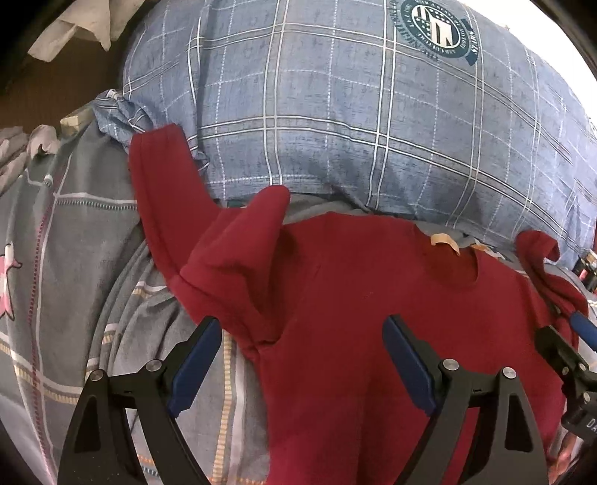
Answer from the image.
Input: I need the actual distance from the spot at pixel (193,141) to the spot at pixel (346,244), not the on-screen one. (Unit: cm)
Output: 24.6 cm.
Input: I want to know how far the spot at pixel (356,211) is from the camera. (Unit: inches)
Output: 12.6 in.
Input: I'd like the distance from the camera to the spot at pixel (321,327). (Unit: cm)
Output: 16.7 cm.
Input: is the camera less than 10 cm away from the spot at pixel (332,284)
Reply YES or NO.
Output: NO.
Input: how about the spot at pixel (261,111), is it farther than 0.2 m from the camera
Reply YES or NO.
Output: YES.
